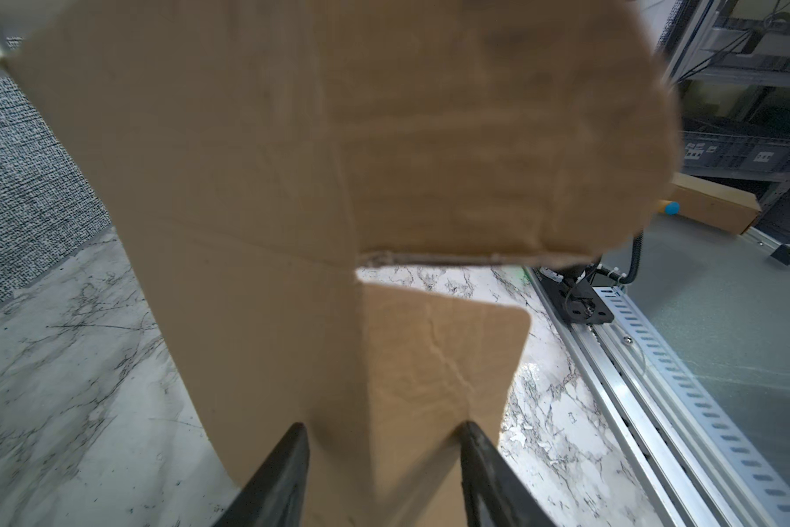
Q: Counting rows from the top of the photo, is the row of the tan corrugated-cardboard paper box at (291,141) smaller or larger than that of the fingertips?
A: The row number is smaller for the tan corrugated-cardboard paper box at (291,141).
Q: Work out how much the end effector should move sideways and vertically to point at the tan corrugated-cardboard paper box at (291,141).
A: Jog 0.7 inches to the left and 3.3 inches up.
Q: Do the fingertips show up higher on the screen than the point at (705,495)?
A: Yes.
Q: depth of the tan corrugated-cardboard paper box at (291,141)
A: Approximately 2.2 inches.
